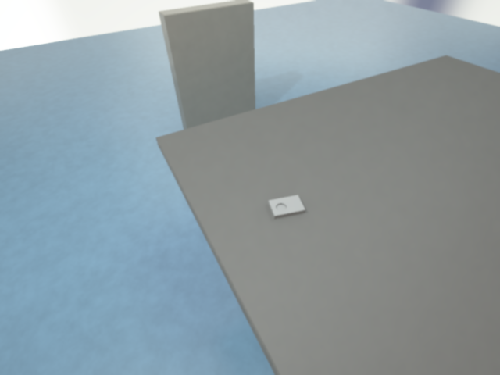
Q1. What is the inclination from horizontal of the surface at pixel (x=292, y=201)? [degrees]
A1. 0

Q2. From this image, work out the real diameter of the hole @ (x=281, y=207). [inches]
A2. 0.8

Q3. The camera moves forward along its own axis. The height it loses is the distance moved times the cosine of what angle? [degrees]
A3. 47

